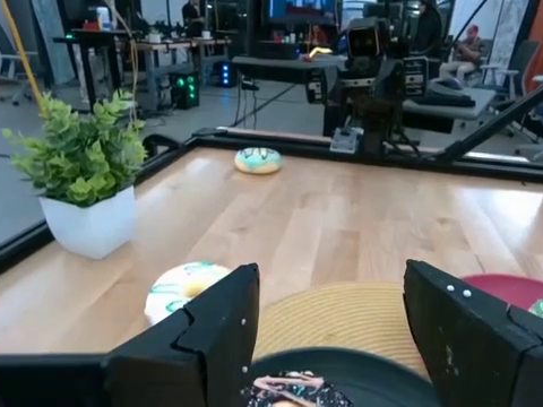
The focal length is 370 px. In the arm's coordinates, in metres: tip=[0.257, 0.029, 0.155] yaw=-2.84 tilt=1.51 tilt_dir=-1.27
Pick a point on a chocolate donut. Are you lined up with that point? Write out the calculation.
Chocolate donut: at (293, 389)
Spot straight below the gripper: below the image
Error right in the image: about -0.004 m
Error up in the image: about 0.072 m
Image right, in the arm's axes = (cos(yaw), sin(yaw)) = (cos(-2.84), sin(-2.84)) = (-0.955, -0.297)
Image up, in the arm's axes = (-sin(yaw), cos(yaw)) = (0.297, -0.955)
Move = error right * image right + error up * image up = -0.004 * (-0.955, -0.297) + 0.072 * (0.297, -0.955) = (0.025, -0.068) m
Target = tip + move = (0.257, 0.029) + (0.025, -0.068) = (0.282, -0.039) m
Distance to move = sqrt(0.025^2 + (-0.068)^2) = 0.072 m
Lined up (within 0.02 m)? 0.072 >= 0.02, so no
